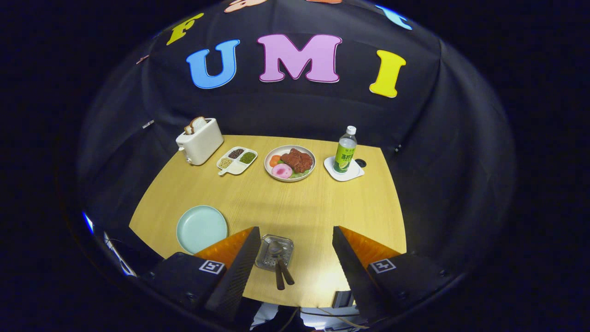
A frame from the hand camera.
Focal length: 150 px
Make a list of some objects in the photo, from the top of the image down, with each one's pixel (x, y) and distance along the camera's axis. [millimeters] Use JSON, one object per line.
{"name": "bread slice", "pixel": [198, 123], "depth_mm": 561}
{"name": "green plastic bottle", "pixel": [347, 143], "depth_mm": 454}
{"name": "white toaster", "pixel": [197, 148], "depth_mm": 559}
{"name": "plate of food", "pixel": [290, 163], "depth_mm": 579}
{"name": "white divided dish", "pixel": [236, 167], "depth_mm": 590}
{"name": "white coaster", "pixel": [354, 170], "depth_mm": 562}
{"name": "light blue plate", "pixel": [200, 227], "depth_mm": 385}

